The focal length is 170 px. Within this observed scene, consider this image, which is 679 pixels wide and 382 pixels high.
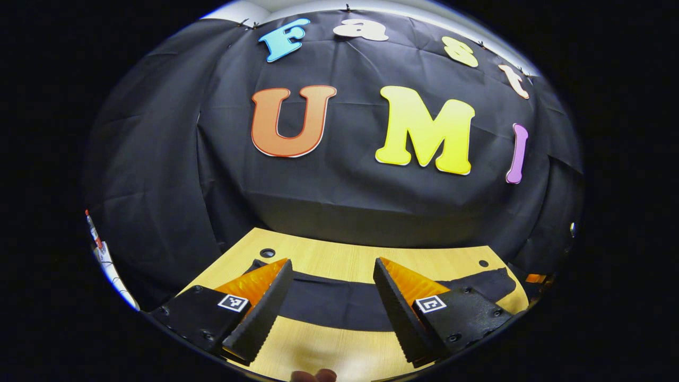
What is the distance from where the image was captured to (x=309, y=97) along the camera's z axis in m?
0.470

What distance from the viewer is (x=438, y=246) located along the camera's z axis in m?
0.581

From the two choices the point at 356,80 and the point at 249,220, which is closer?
the point at 356,80

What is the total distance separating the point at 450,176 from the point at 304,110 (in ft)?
1.780

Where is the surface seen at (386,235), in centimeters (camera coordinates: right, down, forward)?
(17.5, 16.7, 58.3)

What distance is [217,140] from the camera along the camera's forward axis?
51.4 cm

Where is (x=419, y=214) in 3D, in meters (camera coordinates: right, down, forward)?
(0.277, 0.073, 0.531)

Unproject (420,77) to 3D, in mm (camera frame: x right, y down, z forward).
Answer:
(273, -443, 382)

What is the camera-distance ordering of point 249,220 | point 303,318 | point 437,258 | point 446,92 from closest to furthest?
point 303,318 → point 446,92 → point 437,258 → point 249,220

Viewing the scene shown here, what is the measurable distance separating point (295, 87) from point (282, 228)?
0.607m

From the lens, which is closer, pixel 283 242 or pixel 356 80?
pixel 356 80

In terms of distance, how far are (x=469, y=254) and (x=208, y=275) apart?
37.22 inches

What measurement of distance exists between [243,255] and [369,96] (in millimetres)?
702

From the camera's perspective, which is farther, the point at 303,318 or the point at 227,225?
the point at 227,225

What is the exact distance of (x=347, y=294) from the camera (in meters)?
0.361

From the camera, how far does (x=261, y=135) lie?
52.1 cm

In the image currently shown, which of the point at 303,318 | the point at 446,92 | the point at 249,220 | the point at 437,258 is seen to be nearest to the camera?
the point at 303,318

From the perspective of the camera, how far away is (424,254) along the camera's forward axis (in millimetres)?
556

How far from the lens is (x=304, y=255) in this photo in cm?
52.4

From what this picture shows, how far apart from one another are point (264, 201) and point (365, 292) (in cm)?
48.2

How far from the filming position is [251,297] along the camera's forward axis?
0.076 meters

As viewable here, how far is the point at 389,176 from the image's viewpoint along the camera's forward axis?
504mm

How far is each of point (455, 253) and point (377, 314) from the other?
469mm
